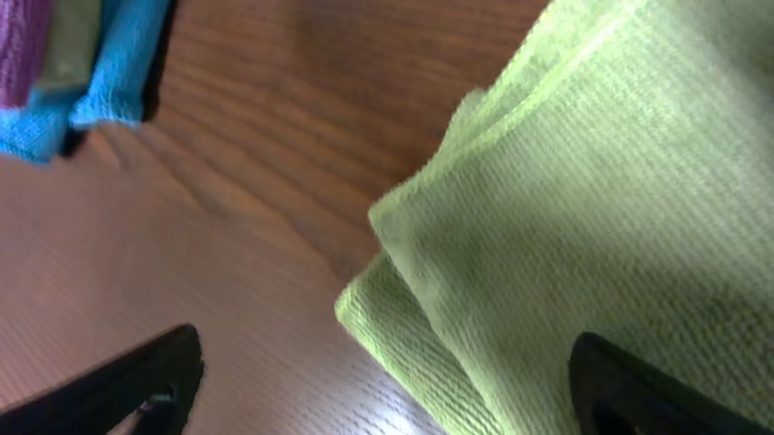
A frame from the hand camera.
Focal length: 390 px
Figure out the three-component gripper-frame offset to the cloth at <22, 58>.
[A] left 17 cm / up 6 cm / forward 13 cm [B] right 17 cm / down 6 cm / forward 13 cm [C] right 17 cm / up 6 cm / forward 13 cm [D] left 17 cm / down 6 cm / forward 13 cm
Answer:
[A] left 17 cm / up 6 cm / forward 13 cm
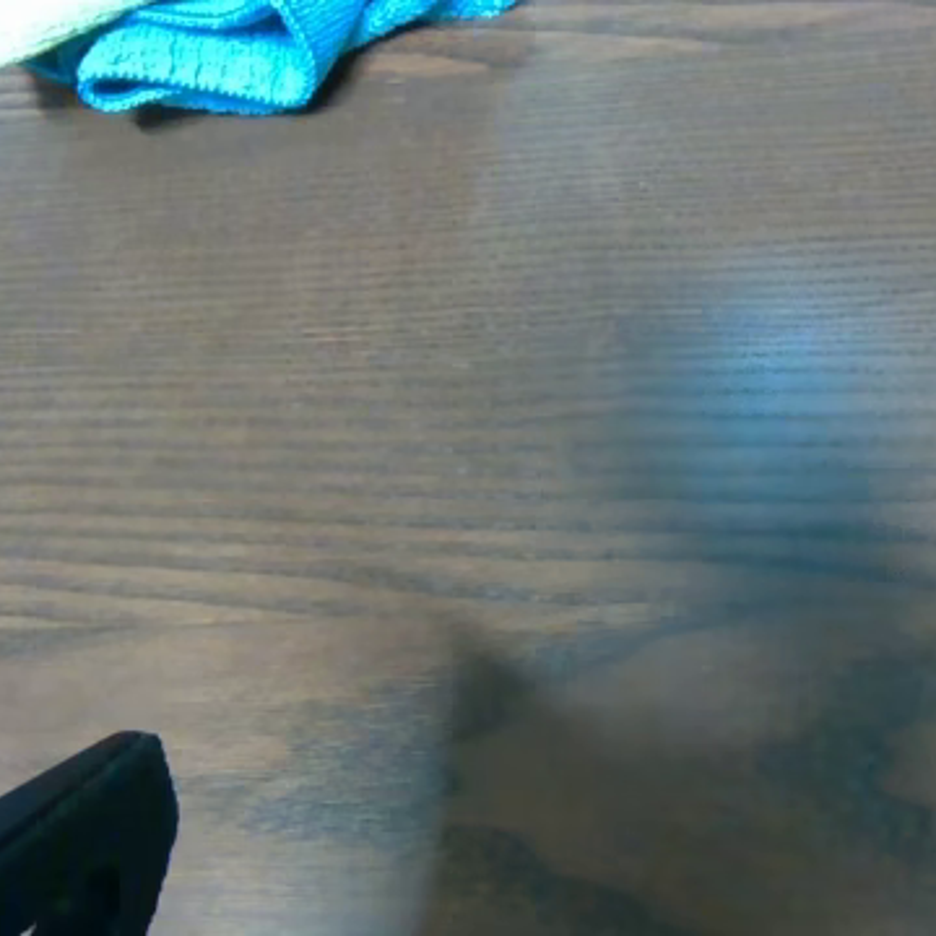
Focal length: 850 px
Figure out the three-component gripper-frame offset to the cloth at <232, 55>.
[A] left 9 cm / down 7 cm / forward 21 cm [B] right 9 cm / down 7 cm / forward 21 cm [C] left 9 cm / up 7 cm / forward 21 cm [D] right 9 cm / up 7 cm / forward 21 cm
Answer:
[C] left 9 cm / up 7 cm / forward 21 cm
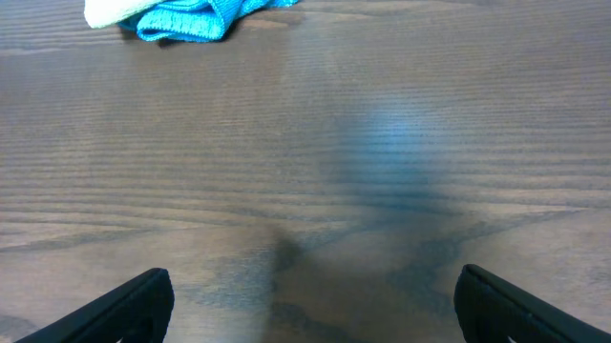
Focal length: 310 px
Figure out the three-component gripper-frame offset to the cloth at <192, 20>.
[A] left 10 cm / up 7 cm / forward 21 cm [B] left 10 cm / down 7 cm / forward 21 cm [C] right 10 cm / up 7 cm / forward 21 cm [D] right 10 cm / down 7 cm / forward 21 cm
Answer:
[A] left 10 cm / up 7 cm / forward 21 cm
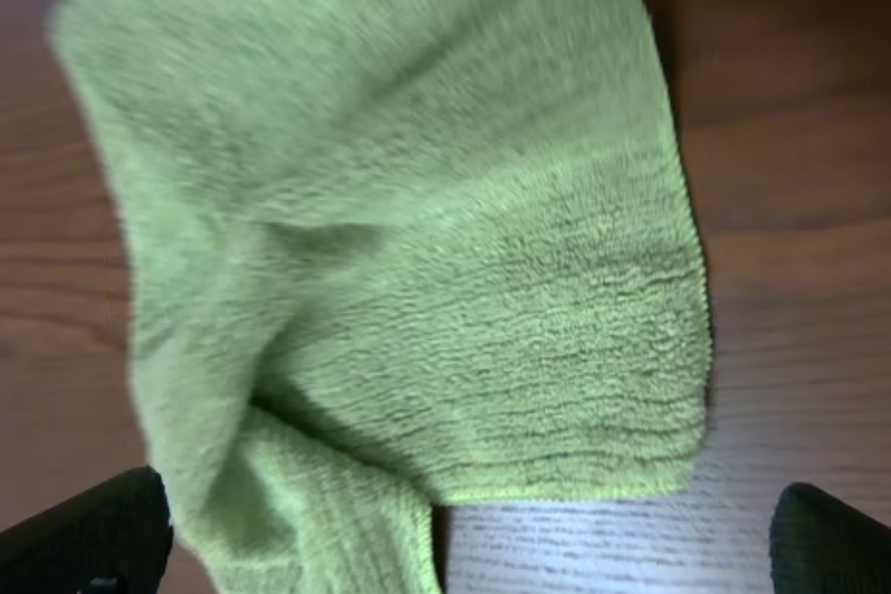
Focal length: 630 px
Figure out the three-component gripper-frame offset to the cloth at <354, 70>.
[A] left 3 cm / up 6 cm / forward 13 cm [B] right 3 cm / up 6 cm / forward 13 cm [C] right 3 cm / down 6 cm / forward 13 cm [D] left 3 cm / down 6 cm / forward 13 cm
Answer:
[A] left 3 cm / up 6 cm / forward 13 cm
